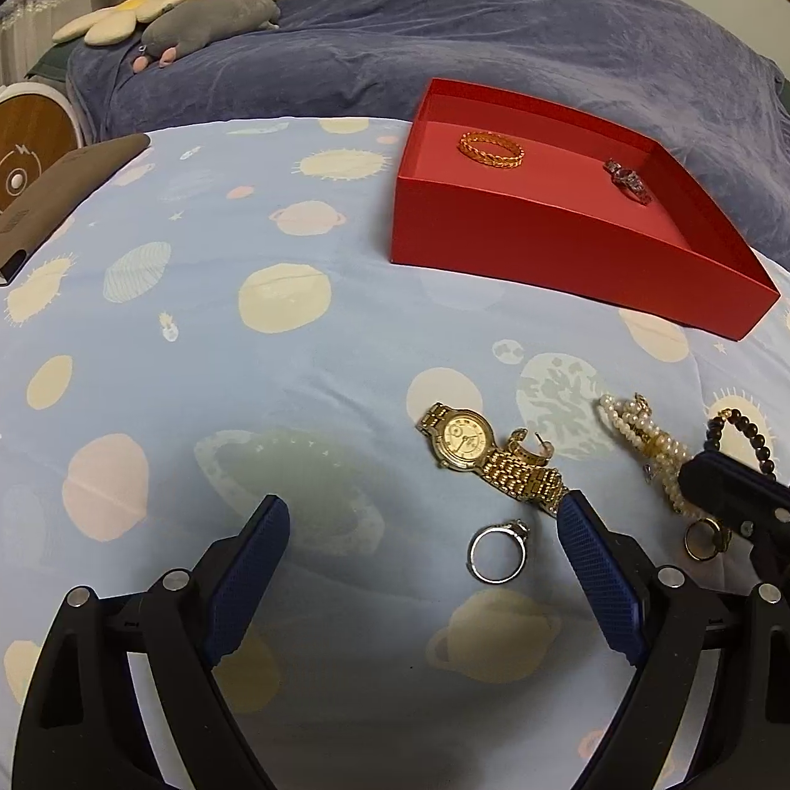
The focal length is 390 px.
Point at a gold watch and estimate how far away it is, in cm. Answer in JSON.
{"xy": [462, 439], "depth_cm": 13.7}
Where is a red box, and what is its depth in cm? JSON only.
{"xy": [552, 221], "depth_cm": 15.5}
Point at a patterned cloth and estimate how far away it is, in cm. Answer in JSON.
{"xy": [215, 340], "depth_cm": 15.0}
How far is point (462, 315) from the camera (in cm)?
17.4
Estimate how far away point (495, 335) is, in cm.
17.0
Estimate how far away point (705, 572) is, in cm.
12.3
